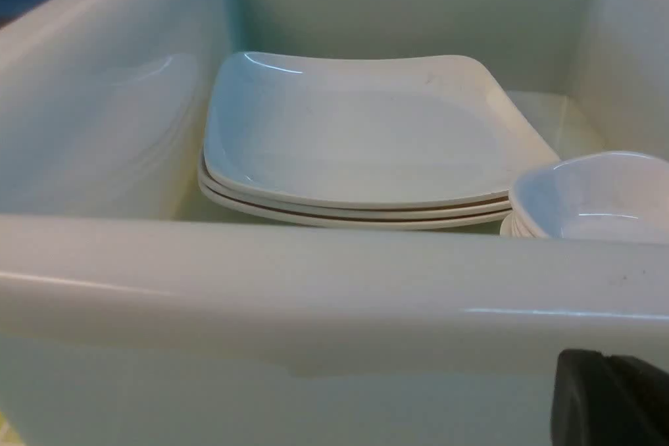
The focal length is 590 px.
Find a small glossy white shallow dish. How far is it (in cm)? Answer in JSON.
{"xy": [352, 134], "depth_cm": 45.1}
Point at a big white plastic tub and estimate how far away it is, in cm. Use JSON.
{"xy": [206, 341], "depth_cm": 12.5}
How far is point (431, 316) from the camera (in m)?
0.121
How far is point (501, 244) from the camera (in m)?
0.136
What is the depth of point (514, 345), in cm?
12.2
